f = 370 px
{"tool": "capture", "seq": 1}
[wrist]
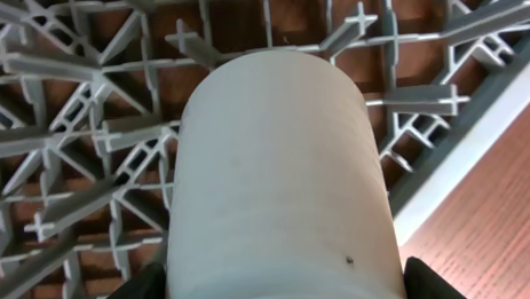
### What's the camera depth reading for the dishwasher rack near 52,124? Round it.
roughly 9 in

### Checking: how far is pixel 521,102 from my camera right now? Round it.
roughly 8 in

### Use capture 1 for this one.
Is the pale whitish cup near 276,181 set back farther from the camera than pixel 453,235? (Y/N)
N

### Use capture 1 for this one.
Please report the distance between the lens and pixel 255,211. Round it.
roughly 3 in

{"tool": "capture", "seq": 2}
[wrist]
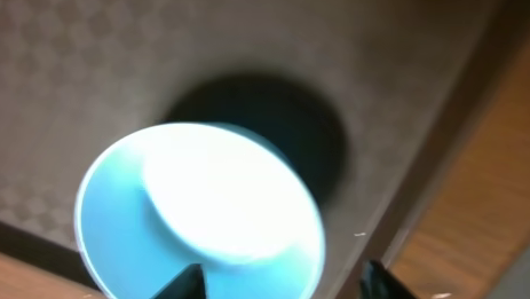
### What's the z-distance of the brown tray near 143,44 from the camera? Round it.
roughly 8 in

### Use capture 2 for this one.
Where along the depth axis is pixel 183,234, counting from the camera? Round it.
roughly 9 in

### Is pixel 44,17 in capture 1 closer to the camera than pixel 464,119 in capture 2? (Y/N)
N

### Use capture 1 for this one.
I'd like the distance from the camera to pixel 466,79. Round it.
roughly 9 in

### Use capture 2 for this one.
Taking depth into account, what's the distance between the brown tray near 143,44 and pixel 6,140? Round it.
roughly 4 in

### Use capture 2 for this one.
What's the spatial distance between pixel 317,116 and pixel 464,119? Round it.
roughly 3 in

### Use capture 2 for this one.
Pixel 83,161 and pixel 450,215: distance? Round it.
roughly 9 in

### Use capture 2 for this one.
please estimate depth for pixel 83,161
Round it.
roughly 9 in

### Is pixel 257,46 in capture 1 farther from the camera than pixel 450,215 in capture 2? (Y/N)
Y

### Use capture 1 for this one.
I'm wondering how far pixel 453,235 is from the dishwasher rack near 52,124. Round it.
roughly 11 in

